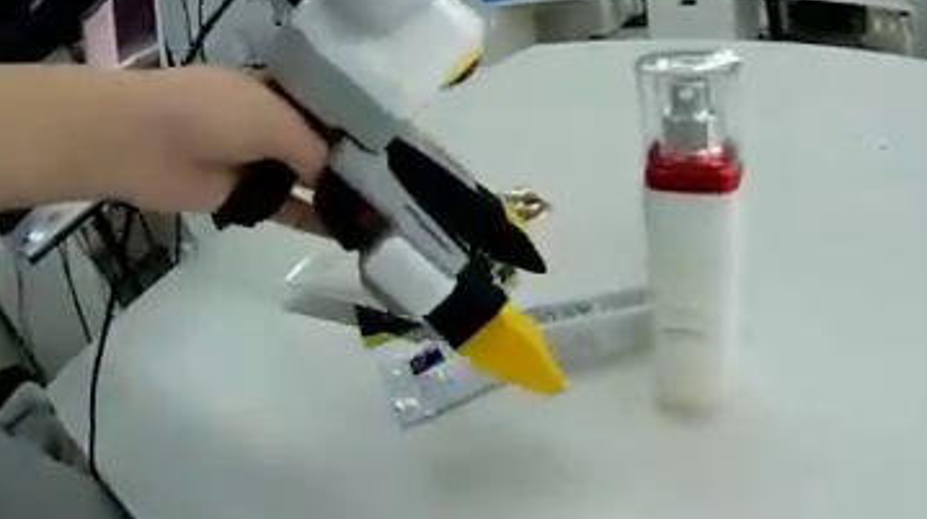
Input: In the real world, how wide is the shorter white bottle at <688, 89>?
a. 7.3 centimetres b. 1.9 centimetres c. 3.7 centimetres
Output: c. 3.7 centimetres
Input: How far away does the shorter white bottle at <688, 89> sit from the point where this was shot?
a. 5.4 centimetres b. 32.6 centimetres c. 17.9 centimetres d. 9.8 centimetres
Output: c. 17.9 centimetres
